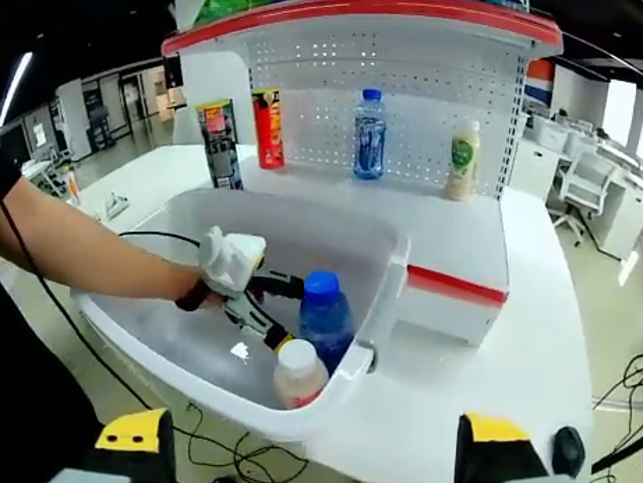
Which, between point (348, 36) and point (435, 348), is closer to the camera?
point (435, 348)

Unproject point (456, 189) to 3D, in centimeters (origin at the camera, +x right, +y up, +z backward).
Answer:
(28.3, 11.6, -56.8)

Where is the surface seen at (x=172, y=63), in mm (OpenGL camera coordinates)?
(-1918, 2417, -2999)

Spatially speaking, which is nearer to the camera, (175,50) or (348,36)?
(175,50)

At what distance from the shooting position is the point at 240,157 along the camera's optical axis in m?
1.360

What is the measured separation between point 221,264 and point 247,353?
22.4 centimetres

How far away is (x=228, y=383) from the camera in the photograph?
16.74 inches

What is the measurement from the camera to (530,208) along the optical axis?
3.011 feet

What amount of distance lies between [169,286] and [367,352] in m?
0.267

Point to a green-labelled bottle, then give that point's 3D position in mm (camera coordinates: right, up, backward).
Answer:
(462,161), at (282, 168, -531)

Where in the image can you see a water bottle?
(370, 136)

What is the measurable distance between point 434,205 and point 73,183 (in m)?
1.660

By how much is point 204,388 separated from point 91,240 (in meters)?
0.226

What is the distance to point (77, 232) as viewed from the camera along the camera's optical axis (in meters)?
0.253

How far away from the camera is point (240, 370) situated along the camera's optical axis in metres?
0.445

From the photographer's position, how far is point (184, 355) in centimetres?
46.5

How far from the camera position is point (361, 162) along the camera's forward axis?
638mm

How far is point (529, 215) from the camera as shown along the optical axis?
87.1 cm
